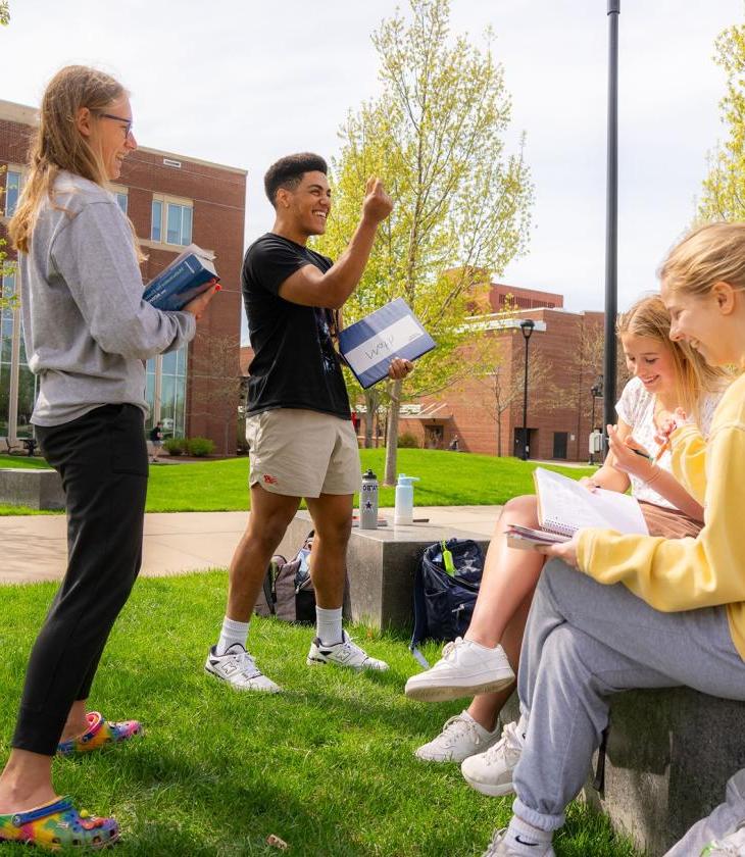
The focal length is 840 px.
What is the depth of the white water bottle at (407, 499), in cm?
569.9
